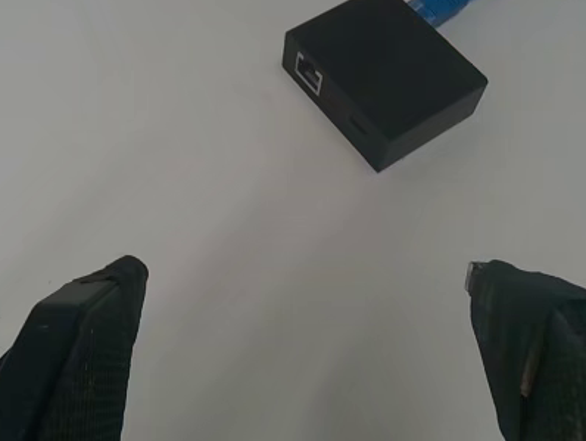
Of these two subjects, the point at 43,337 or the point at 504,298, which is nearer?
the point at 43,337

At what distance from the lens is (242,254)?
178 millimetres

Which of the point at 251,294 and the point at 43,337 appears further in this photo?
the point at 251,294

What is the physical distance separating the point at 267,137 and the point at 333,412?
0.303 ft

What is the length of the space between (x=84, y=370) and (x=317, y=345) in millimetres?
101

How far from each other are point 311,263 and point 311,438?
0.171 ft

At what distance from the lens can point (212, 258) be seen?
0.177m

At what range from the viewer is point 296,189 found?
0.190 metres

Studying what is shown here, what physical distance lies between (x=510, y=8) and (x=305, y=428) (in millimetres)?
173

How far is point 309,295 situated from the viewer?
172mm

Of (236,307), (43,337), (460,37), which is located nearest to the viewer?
(43,337)

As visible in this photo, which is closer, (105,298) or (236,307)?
(105,298)

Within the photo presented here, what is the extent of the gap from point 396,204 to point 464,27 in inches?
3.15

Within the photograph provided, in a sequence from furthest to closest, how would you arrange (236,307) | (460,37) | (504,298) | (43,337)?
(460,37), (236,307), (504,298), (43,337)

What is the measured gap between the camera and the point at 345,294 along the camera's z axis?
0.568 feet

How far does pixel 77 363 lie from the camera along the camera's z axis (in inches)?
2.64

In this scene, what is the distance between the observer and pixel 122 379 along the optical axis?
0.285ft

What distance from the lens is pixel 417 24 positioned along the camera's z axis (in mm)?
200

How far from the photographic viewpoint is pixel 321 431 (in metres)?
0.150

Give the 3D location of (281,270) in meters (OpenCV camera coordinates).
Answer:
(-0.004, 0.015, 0.176)

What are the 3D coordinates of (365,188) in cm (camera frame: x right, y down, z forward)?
(2.3, -1.0, 19.2)

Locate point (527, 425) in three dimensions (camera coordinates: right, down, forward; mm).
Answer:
(32, 28, 80)

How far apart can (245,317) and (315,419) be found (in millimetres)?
35
